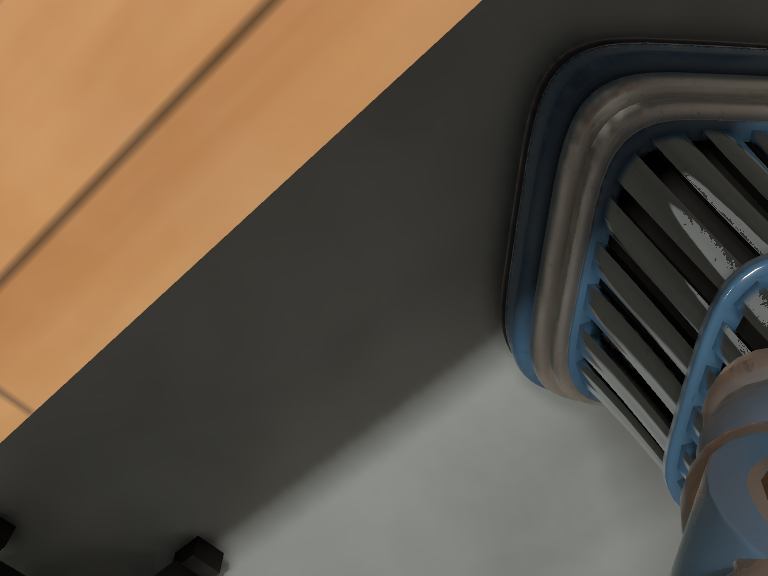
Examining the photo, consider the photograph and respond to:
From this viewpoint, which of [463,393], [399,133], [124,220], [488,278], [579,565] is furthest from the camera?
[579,565]

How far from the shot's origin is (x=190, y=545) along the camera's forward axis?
143.7cm

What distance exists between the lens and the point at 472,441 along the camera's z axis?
4.432ft

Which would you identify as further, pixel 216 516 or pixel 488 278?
pixel 216 516

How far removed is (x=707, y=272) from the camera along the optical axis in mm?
691

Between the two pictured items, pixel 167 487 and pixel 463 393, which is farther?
pixel 167 487

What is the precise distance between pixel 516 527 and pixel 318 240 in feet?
2.446

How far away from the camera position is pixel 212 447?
134.1 centimetres

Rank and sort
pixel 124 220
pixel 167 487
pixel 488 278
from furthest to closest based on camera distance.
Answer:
pixel 167 487 > pixel 488 278 > pixel 124 220

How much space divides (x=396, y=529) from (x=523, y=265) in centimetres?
68.9

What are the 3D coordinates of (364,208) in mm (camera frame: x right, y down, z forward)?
(-31, -126, 1127)

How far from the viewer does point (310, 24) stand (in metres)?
0.262

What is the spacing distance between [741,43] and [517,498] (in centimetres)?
90.3

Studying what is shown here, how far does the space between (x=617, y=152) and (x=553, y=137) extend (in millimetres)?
108

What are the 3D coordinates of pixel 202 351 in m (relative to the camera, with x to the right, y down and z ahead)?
(-0.316, 0.111, 1.242)

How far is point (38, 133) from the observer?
0.278 meters

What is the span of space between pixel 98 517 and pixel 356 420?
564 mm

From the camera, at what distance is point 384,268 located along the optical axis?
1.177 m

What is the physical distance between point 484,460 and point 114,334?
114.2 centimetres

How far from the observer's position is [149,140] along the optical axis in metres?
0.280

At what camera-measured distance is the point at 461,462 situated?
4.508ft

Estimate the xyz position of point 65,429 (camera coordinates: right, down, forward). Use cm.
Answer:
(-58.6, 26.0, 131.3)

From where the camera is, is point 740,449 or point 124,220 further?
point 124,220
